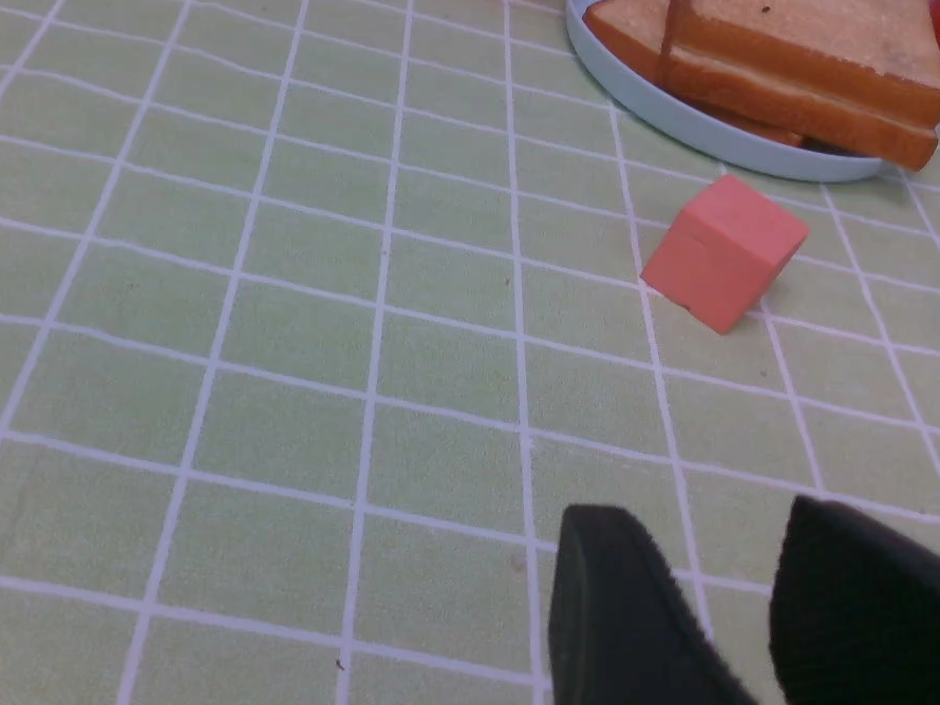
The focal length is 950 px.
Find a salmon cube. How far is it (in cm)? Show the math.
Location: (719, 252)
Edge pixels: (684, 306), (763, 196)
Span in the image = sqrt((763 - 684)^2 + (306 - 196)^2) = 135 px
Actual span: about 4.5 cm
Depth = focal length * actual span / span in the image = 950 * 4.5 / 135 = 31.7 cm
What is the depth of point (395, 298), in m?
0.300
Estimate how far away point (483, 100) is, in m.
0.393
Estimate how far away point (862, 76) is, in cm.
37.8
